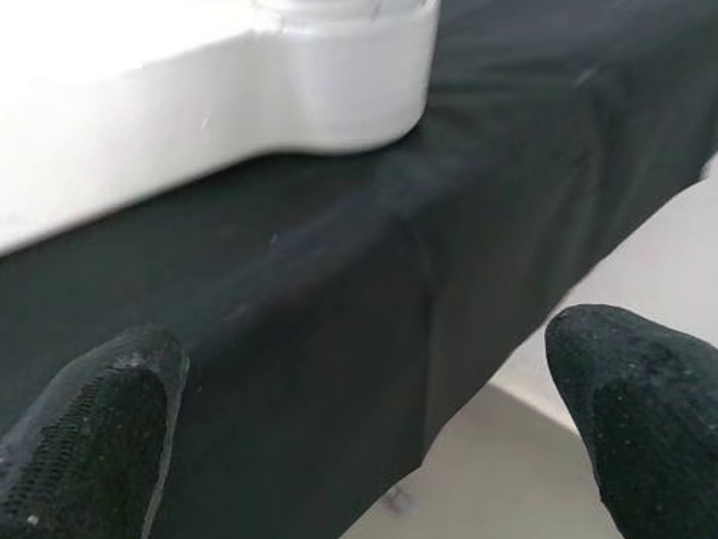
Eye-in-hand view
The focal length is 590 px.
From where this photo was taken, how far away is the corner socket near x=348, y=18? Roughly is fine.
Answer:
183mm
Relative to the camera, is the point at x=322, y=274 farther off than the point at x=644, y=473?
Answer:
yes
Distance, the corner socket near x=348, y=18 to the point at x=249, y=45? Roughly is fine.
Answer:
32mm
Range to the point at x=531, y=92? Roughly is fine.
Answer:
251mm
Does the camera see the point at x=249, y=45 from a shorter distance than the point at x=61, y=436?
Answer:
no
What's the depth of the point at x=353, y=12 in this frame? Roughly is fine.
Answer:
182mm
